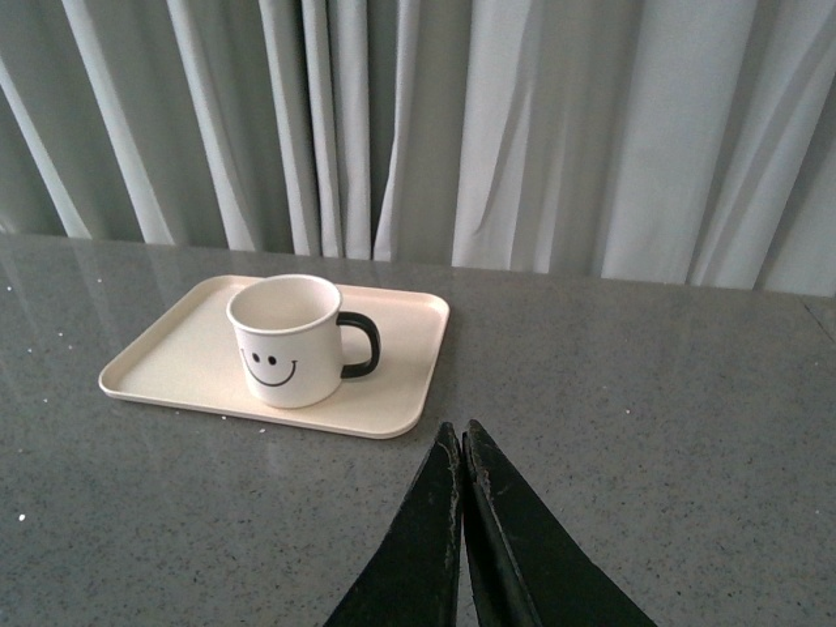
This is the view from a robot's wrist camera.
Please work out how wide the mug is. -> 4.2 inches
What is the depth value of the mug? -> 18.5 inches
